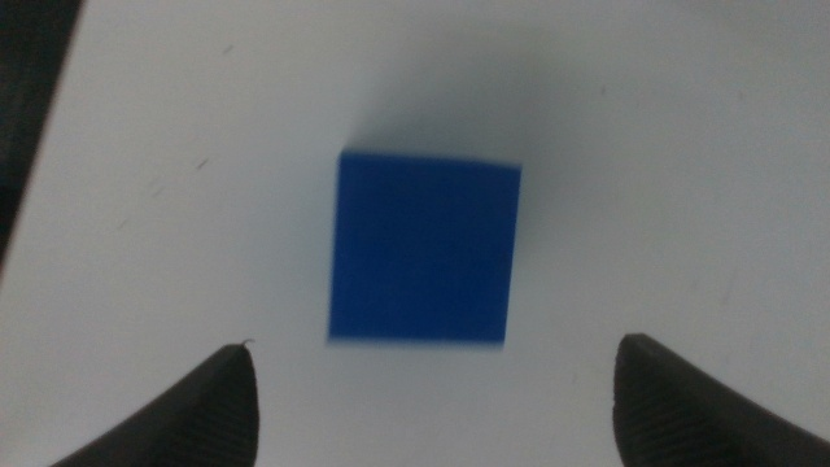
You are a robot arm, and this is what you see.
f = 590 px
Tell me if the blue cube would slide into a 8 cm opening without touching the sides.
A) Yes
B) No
A) Yes
